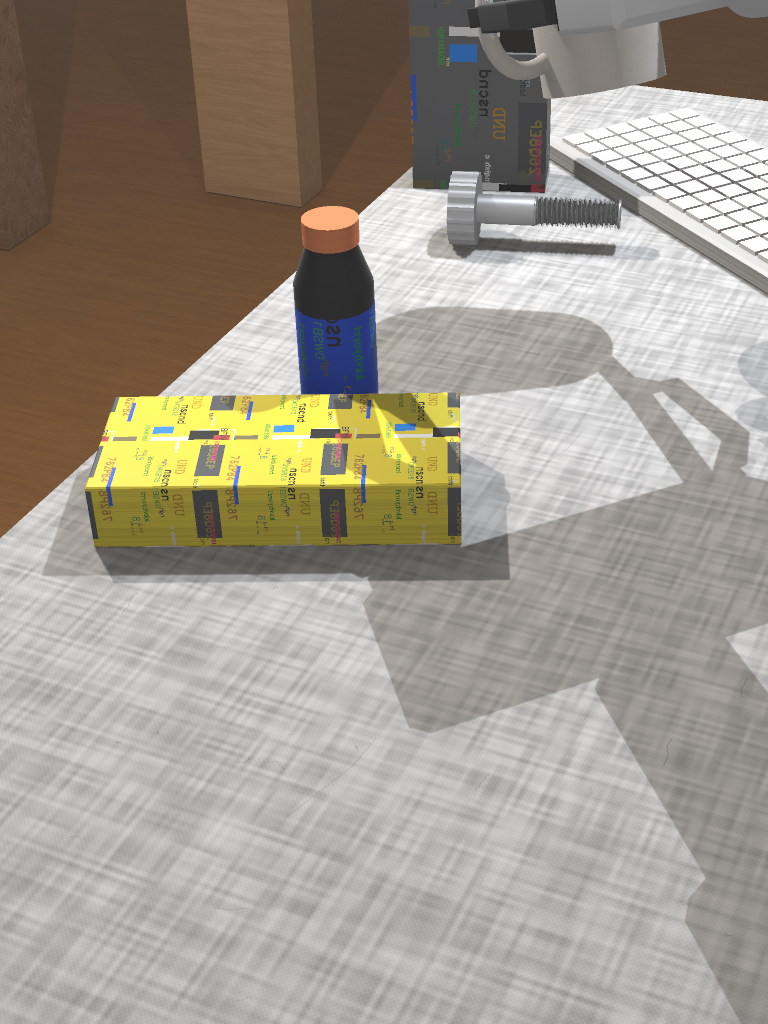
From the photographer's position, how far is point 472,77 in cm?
109.4

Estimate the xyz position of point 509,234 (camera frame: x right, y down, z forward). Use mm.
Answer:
(85, -187, 1079)

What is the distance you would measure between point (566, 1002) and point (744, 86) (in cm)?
287.8

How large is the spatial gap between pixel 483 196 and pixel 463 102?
0.094 m

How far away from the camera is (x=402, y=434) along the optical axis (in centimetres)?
80.6

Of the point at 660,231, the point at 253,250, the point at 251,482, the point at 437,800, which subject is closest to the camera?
the point at 437,800

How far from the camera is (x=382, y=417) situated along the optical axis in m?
0.820

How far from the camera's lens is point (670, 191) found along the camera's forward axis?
108.7cm

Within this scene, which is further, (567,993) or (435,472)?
(435,472)

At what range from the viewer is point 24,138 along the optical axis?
2.630m

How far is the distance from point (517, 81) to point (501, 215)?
10.9 centimetres

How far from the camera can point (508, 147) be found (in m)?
1.118

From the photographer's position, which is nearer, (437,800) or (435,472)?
(437,800)

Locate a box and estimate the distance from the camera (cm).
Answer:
[278, 471], 78.1 cm

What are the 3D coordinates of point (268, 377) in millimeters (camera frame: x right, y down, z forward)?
(-67, -78, 931)

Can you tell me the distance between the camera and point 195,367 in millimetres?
944

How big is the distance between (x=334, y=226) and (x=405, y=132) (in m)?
2.291

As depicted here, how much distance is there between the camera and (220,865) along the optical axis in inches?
24.40
